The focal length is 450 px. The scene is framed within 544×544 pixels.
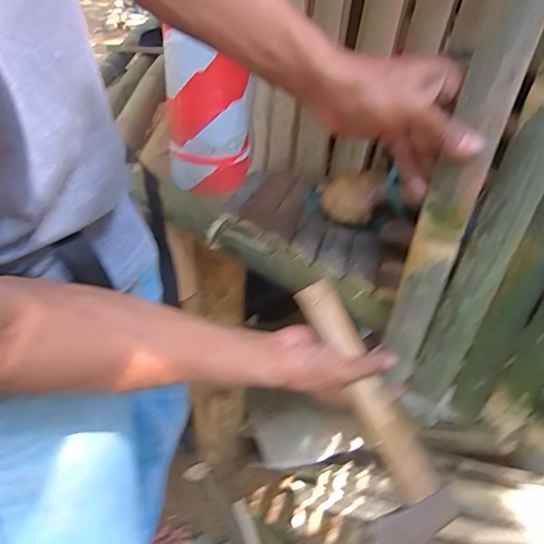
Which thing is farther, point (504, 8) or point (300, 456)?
point (300, 456)

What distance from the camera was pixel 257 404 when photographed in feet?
3.34

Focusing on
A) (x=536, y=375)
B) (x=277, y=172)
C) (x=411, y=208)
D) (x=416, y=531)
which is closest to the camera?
(x=536, y=375)

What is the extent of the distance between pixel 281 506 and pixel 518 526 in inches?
20.32

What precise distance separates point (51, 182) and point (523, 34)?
32.6 cm

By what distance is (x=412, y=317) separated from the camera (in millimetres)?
435

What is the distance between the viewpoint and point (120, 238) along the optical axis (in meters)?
0.44

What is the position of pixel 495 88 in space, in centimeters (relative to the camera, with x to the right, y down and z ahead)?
(15.6, -12.8, 32.0)

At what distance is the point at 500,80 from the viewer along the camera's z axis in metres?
0.32

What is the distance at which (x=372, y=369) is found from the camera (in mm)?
447

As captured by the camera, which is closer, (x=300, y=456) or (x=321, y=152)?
(x=321, y=152)

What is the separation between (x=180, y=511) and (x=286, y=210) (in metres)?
0.73

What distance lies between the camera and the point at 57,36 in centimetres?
25.8

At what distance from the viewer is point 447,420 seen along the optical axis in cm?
103.0

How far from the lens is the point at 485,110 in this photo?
32.9 centimetres

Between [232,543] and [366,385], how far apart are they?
68.0 centimetres

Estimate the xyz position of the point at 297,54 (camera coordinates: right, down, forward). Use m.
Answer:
(0.018, -0.156, 0.326)

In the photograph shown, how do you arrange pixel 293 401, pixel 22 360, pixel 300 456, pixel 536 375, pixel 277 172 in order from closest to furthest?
1. pixel 22 360
2. pixel 536 375
3. pixel 277 172
4. pixel 300 456
5. pixel 293 401

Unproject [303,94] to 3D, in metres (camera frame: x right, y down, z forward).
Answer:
(0.023, -0.134, 0.343)

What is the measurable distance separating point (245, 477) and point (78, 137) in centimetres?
93.3

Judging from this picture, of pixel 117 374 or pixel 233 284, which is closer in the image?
pixel 117 374

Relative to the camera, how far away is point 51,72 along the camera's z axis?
267 mm
